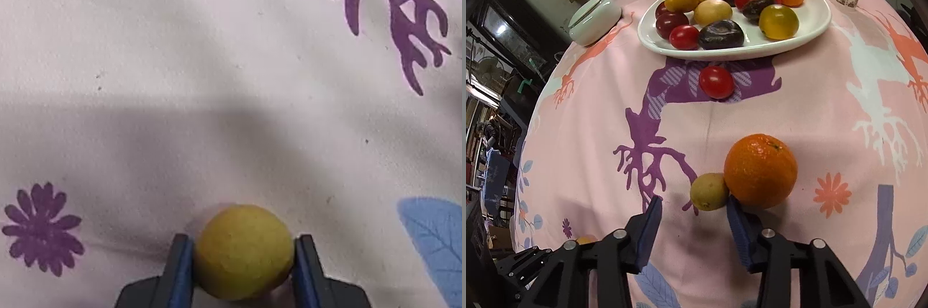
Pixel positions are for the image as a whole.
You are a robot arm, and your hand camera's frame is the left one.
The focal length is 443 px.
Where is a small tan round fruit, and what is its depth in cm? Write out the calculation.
Position in the image: (243, 261)
Endpoints: (191, 253), (294, 253)
Span in the image = 294 - 191 = 103 px
Physical span ~ 2.7 cm
Distance from the camera = focal length * physical span / span in the image = 443 * 2.7 / 103 = 11.6 cm
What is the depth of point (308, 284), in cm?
9.8
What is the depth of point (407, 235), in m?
0.14
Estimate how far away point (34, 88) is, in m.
0.13
